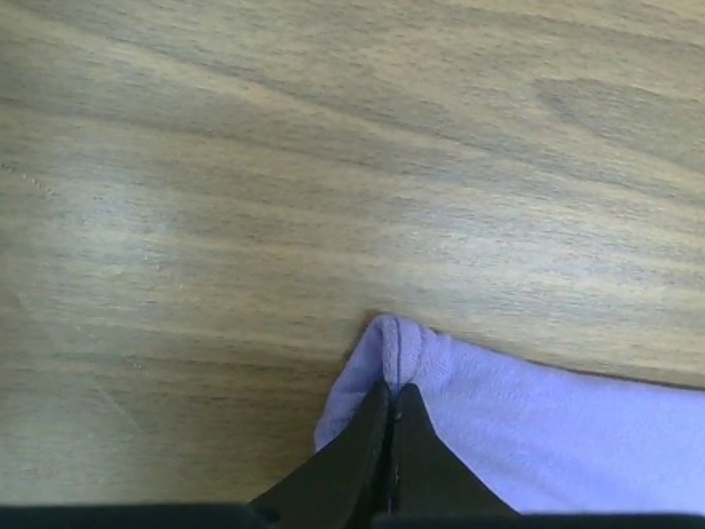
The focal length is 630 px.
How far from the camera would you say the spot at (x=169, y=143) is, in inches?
About 5.6 in.

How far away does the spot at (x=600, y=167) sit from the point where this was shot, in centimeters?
Roughly 16.2 cm.

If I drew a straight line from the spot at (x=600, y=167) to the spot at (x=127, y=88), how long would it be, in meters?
approx 0.114 m

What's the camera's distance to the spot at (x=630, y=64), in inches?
That's 6.3 in.

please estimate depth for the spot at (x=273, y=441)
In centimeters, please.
15.2 cm or so.

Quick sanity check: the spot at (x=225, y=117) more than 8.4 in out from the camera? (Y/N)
N.

